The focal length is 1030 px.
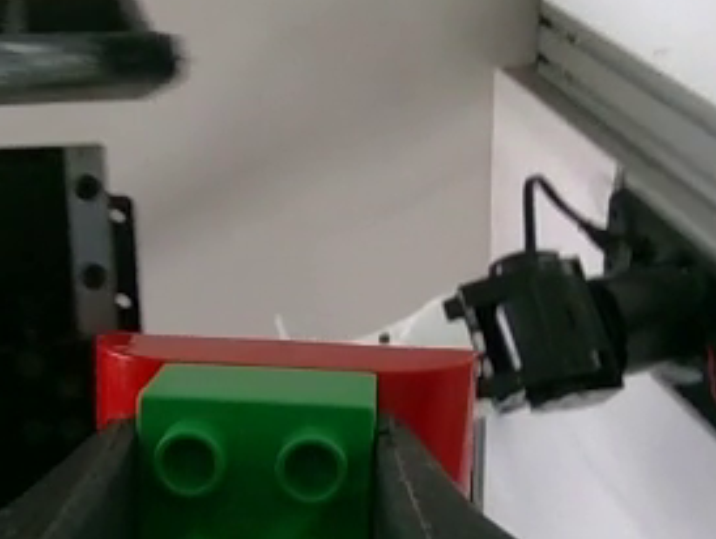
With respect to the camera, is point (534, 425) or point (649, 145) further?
point (534, 425)

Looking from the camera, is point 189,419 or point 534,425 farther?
point 534,425

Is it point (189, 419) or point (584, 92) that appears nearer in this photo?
point (189, 419)

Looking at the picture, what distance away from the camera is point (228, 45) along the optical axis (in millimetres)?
775

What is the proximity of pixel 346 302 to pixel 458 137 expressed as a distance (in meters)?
0.177

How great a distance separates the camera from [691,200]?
2.072ft

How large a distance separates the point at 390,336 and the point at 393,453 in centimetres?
47.7

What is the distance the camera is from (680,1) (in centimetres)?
59.4

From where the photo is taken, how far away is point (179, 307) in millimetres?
876

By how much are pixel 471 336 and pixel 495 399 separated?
0.036m

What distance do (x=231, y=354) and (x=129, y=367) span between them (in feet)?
0.056

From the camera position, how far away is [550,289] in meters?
0.565

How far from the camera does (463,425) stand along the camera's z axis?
6.26 inches

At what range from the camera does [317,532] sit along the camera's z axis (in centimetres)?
13.1

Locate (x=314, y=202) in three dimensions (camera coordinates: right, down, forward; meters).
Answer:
(-0.037, -0.055, 0.864)

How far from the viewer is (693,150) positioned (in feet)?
2.035

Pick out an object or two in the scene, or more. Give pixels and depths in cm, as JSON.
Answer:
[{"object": "green brick", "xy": [254, 495], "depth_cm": 13.0}]

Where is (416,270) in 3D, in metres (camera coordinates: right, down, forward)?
(0.052, 0.002, 0.929)
